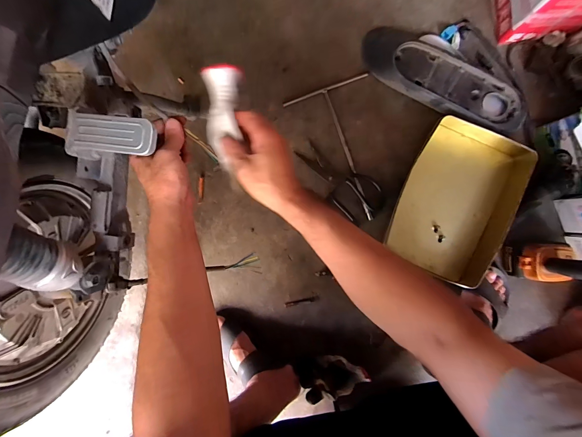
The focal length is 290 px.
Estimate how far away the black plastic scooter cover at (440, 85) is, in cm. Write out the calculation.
Edge pixels: (361, 45), (526, 107)
Real span across the line of sight ≈ 36.6 cm
Apparent span = √((526 − 361)² + (107 − 45)²) = 176 px
Depth = focal length × real span / apparent span = 290 × 36.6 / 176 = 60.3 cm
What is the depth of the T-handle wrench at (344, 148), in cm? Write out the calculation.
Edge pixels: (366, 72), (369, 221)
Real span across the line of sight ≈ 32.1 cm
Apparent span = √((369 − 366)² + (221 − 72)²) = 149 px
Depth = focal length × real span / apparent span = 290 × 32.1 / 149 = 62.5 cm
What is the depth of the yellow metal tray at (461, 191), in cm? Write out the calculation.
Edge pixels: (490, 130), (428, 271)
Real span across the line of sight ≈ 32.0 cm
Apparent span = √((490 − 428)² + (271 − 130)²) = 154 px
Depth = focal length × real span / apparent span = 290 × 32.0 / 154 = 60.3 cm
